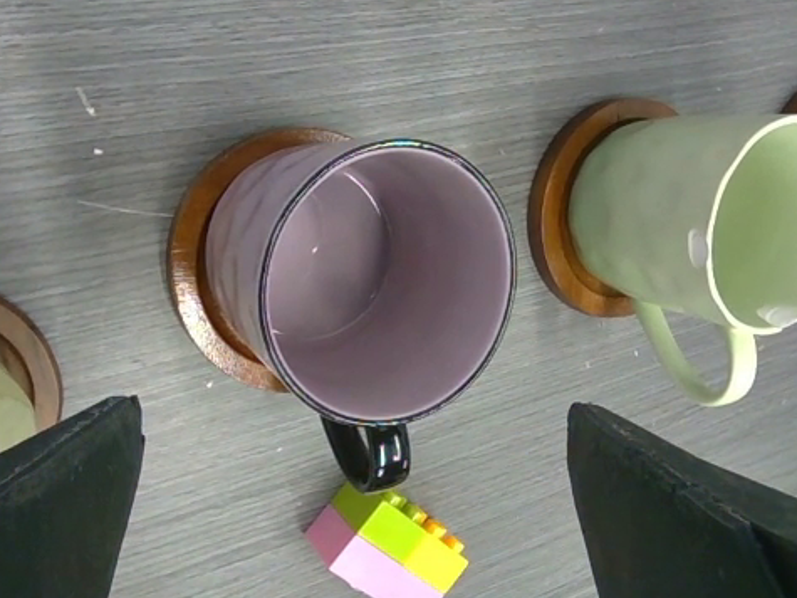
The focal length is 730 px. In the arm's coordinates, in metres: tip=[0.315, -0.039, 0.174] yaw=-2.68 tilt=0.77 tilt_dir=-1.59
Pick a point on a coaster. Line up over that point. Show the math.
Coaster: pixel (579, 288)
Spot straight below the gripper: (252, 339)
Offset right in the picture ≈ 0.190 m
Offset up in the picture ≈ -0.007 m (measured parallel to the ground, though from here the point appears above the landing spot)
Picture right, in the arm's axes = (cos(yaw), sin(yaw)) = (cos(-2.68), sin(-2.68)) = (-0.895, -0.445)
Picture up, in the arm's axes = (-sin(yaw), cos(yaw)) = (0.445, -0.895)
Move = offset right × picture right + offset up × picture up = 0.190 × (-0.895, -0.445) + (-0.007) × (0.445, -0.895) = (-0.173, -0.078) m
Target = tip + move = (0.315, -0.039) + (-0.173, -0.078) = (0.142, -0.117) m
Distance to move = √((-0.173)² + (-0.078)²) = 0.190 m
Lined up before moving (within 0.02 m)? 0.190 ≥ 0.02, so no
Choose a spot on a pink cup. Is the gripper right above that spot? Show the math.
Pink cup: pixel (356, 232)
Spot straight below the gripper: (252, 339)
Offset right in the picture ≈ 0.067 m
Offset up in the picture ≈ 0.024 m
Picture right, in the arm's axes = (cos(yaw), sin(yaw)) = (cos(-2.68), sin(-2.68)) = (-0.895, -0.445)
Picture up, in the arm's axes = (-sin(yaw), cos(yaw)) = (0.445, -0.895)
Move = offset right × picture right + offset up × picture up = 0.067 × (-0.895, -0.445) + 0.024 × (0.445, -0.895) = (-0.049, -0.051) m
Target = tip + move = (0.315, -0.039) + (-0.049, -0.051) = (0.266, -0.090) m
Distance to move = √((-0.049)² + (-0.051)²) = 0.071 m
Lined up (within 0.02 m)? 0.071 ≥ 0.02, so no
